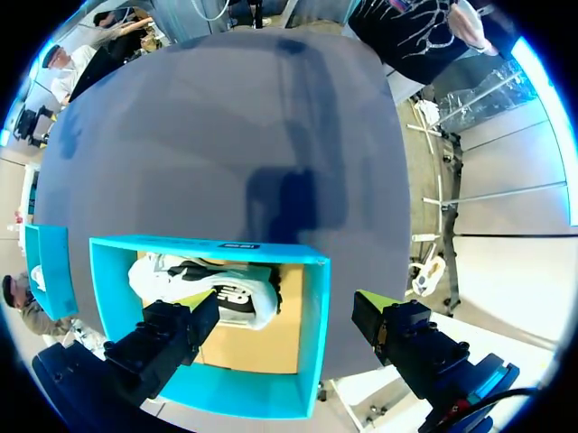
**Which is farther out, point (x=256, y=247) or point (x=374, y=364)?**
point (x=374, y=364)

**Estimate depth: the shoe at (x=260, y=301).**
roughly 9.0 inches

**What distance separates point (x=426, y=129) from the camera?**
roughly 47.0 inches

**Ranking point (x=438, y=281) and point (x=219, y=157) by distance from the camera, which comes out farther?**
point (x=438, y=281)

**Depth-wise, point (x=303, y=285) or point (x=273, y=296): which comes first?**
point (x=273, y=296)

